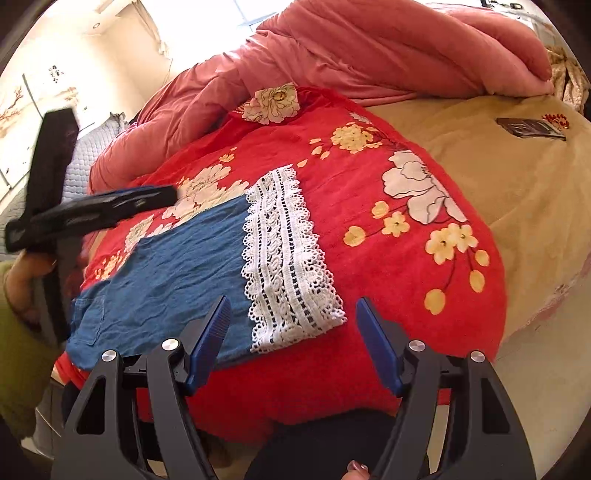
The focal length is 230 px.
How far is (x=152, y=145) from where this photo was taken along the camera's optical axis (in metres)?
0.593

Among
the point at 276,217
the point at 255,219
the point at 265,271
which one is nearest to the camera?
the point at 265,271

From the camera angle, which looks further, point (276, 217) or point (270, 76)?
point (270, 76)

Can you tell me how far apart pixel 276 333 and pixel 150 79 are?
3291mm

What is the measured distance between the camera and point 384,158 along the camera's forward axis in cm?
22.6

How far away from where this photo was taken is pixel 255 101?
442 mm

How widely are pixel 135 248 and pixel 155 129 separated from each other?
506mm

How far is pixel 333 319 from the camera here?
13.3 cm

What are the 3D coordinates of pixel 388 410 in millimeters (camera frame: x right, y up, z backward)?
(64, -113, -113)

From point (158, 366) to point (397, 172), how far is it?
234mm

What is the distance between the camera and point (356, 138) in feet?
0.932

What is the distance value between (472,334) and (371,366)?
0.071 meters

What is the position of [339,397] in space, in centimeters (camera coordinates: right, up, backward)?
(3.0, -10.3, -12.4)

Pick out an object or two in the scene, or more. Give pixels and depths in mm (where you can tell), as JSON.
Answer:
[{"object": "white lace hem", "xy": [284, 259]}, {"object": "tan sheet", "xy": [499, 177]}, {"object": "red floral blanket", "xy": [369, 185], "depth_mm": 203}, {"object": "floor", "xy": [547, 369]}]

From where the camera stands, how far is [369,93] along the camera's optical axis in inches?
14.94

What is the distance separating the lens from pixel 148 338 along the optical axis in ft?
0.609

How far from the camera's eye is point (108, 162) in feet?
2.083

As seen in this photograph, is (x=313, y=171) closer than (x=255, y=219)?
No
